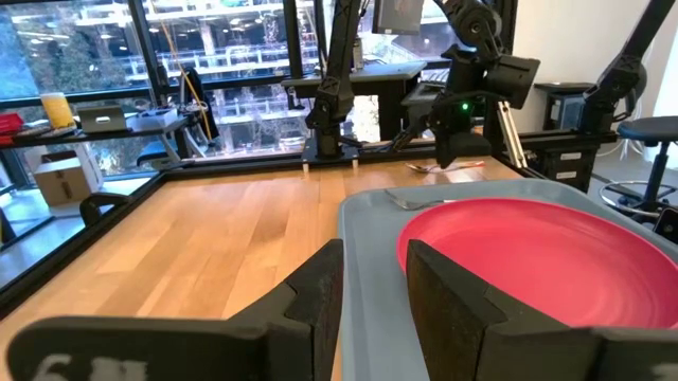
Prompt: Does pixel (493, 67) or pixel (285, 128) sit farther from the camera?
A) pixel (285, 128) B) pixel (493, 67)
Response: A

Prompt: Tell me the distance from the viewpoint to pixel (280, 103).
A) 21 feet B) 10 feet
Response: B

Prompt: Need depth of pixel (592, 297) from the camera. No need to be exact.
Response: 1 foot.

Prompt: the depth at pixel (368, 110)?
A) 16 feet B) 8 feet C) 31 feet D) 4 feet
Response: D

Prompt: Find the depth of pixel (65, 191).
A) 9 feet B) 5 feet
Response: A

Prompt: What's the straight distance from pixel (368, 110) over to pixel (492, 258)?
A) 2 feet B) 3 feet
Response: B

